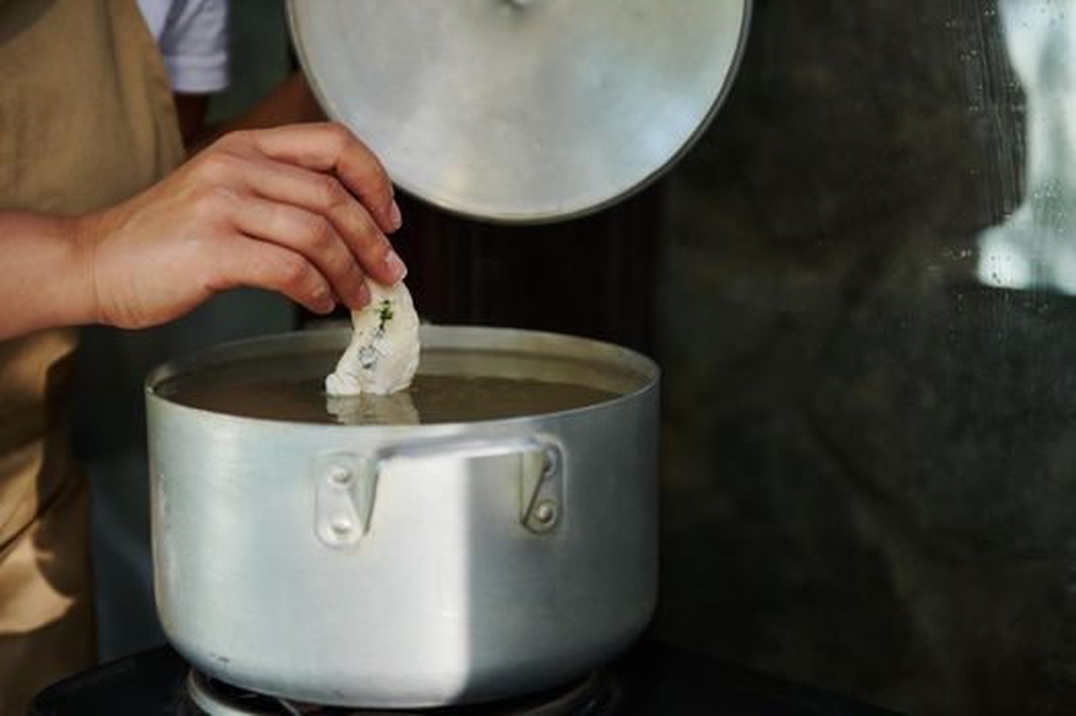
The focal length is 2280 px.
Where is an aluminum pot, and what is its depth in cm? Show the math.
Position in the image: (410, 532)
Endpoints: (156, 553), (655, 512)
Size in the image = sqrt((655 - 156)^2 + (553 - 512)^2) = 501 px
Actual size: about 22.5 cm
Distance from the camera = focal length * actual size / size in the image = 2280 * 22.5 / 501 = 102.4 cm
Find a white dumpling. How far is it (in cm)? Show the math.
Position in the image: (379, 344)
Endpoints: (359, 393), (404, 285)
Size in the image = sqrt((404 - 359)^2 + (393 - 285)^2) = 117 px
Actual size: about 6.0 cm
Distance from the camera = focal length * actual size / size in the image = 2280 * 6.0 / 117 = 116.9 cm
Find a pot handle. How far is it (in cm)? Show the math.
Position in the image: (365, 471)
Endpoints: (316, 494), (563, 471)
Size in the image = sqrt((563 - 316)^2 + (494 - 471)^2) = 248 px
Actual size: about 11.0 cm
Distance from the camera = focal length * actual size / size in the image = 2280 * 11.0 / 248 = 101.1 cm
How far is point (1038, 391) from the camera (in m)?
1.288
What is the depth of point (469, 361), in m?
1.246
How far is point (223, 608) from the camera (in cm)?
104.2
